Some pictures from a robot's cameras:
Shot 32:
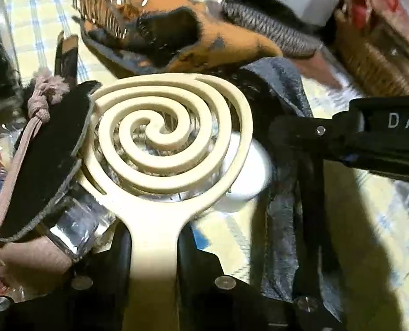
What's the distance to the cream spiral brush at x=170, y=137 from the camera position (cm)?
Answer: That's 12.6 cm.
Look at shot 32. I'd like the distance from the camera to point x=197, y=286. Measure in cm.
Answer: Looks like 8.1 cm.
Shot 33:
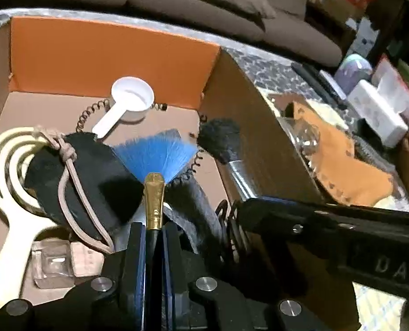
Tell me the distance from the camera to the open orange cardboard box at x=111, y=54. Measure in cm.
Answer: About 25.3 cm from the camera.
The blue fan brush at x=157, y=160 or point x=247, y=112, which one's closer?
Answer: I'd say the blue fan brush at x=157, y=160.
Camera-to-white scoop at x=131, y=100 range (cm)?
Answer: Somewhere near 26.5 cm.
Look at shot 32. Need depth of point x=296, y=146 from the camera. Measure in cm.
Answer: I'd estimate 14.8 cm.
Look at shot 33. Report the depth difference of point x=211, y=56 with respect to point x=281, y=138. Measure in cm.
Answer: It's 7.7 cm farther away.
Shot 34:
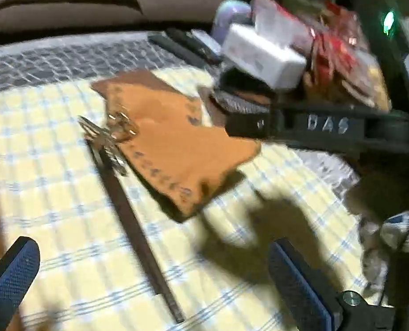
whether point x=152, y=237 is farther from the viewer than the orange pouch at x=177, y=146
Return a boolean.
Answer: false
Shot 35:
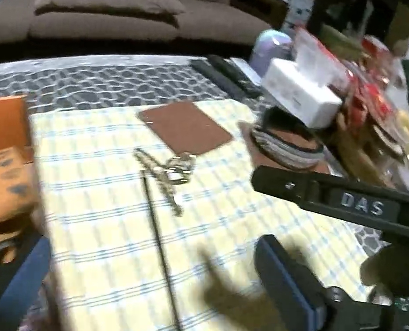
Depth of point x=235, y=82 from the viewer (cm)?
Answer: About 59.9 cm from the camera.
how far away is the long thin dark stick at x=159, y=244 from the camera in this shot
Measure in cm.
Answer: 27.1 cm, roughly.
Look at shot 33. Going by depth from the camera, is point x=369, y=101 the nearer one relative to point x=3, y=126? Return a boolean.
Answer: false
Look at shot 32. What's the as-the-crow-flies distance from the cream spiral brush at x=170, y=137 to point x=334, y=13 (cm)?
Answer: Looks like 47.2 cm.
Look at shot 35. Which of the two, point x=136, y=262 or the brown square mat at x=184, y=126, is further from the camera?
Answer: The brown square mat at x=184, y=126 is the more distant one.
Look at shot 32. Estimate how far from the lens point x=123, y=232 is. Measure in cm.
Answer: Close to 10.3 cm.
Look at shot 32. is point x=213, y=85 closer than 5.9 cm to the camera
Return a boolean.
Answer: false
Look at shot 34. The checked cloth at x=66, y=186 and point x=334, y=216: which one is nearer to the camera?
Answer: Going with the checked cloth at x=66, y=186.
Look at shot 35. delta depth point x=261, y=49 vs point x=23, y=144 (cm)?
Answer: I'd say 42.2 cm.
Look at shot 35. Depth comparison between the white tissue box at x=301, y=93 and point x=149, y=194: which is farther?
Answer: That's the white tissue box at x=301, y=93.
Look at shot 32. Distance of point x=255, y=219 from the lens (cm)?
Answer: The depth is 17.1 cm.
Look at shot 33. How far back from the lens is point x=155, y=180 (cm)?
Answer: Its depth is about 13.3 cm.
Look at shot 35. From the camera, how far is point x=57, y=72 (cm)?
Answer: Approximately 43.9 cm.
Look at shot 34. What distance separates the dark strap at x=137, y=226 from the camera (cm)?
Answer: 24.1 cm from the camera.
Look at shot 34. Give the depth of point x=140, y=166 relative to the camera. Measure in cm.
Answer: The camera is 28.2 cm from point x=140, y=166.
